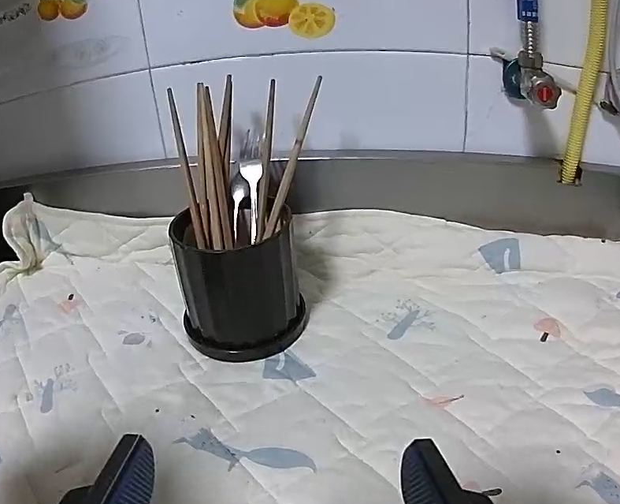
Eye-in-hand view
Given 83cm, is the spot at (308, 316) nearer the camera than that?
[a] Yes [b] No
a

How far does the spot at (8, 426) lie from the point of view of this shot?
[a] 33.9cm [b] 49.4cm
a

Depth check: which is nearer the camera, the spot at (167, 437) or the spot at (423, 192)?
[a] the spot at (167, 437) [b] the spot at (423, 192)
a

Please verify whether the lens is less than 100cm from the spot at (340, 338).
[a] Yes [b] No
a

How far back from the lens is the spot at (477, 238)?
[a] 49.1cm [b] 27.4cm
a

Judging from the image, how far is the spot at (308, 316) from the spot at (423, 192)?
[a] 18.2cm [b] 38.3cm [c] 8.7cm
a

